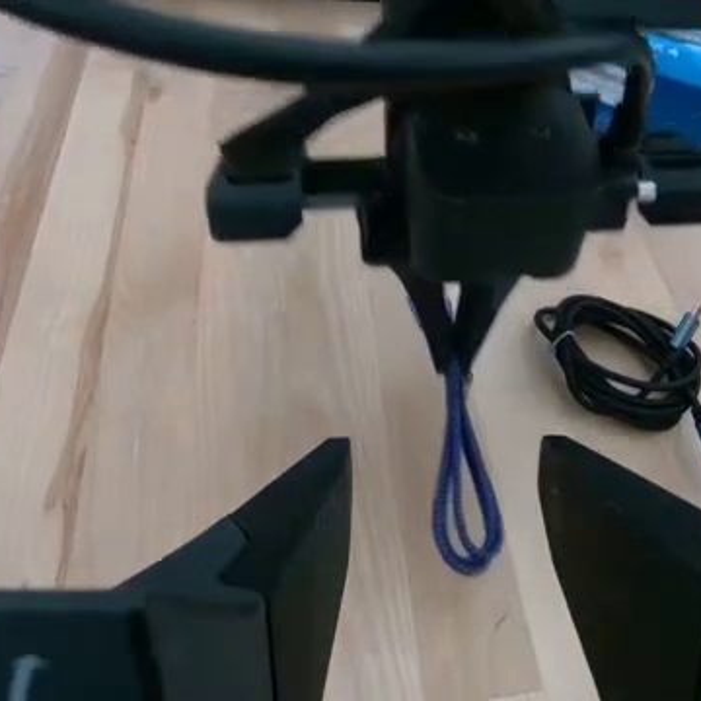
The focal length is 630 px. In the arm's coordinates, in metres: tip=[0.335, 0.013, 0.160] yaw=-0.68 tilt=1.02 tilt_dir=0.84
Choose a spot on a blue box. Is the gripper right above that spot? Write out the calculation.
Blue box: at (698, 57)
Going straight down, the gripper lands at: (368, 664)
Error right in the image ≈ 0.209 m
Error up in the image ≈ 0.357 m
Image right, in the arm's axes = (cos(yaw), sin(yaw)) = (cos(-0.68), sin(-0.68)) = (0.778, -0.629)
Image up, in the arm's axes = (-sin(yaw), cos(yaw)) = (0.629, 0.778)
Move = error right × image right + error up × image up = 0.209 × (0.778, -0.629) + 0.357 × (0.629, 0.778) = (0.387, 0.146) m
Target = tip + move = (0.335, 0.013) + (0.387, 0.146) = (0.722, 0.159) m
Length of the move = √(0.387² + 0.146²) = 0.414 m
Lined up (within 0.02 m)? 0.414 ≥ 0.02, so no
